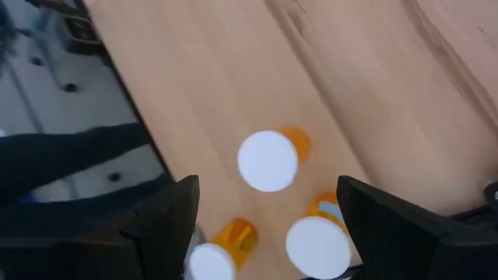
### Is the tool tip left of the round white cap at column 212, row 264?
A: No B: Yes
A

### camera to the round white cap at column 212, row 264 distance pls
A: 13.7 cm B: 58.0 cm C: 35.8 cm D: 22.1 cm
D

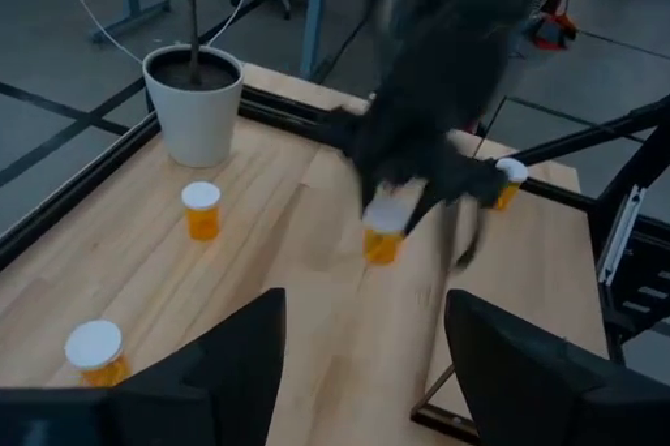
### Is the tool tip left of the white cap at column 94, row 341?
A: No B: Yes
A

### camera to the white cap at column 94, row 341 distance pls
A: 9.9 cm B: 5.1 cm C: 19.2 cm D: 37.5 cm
D

